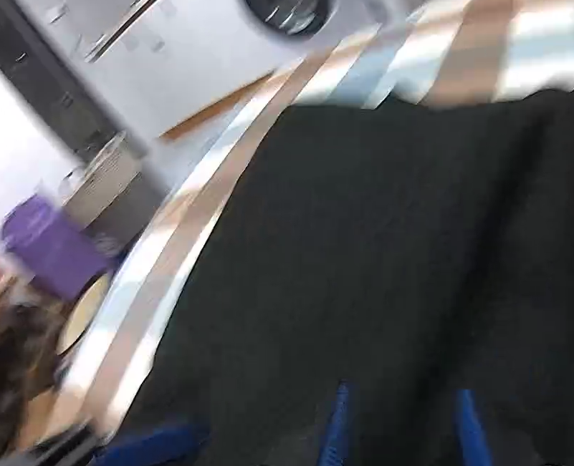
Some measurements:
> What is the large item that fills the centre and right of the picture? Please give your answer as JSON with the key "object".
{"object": "dark cloth, possibly a garment"}
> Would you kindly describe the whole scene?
A large piece of dark fabric lies spread over a surface with white, brown and pale blue stripes. Blurry items, including something purple, are visible off to the left, and there is a grey area with a dark round shape at the top. Blue parts, probably belonging to the gripper, show along the bottom edge.
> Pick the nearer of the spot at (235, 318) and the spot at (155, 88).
spot at (235, 318)
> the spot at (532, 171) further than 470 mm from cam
no
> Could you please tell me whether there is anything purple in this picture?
Yes, there is a purple object in the picture.
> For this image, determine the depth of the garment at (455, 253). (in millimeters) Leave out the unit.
176
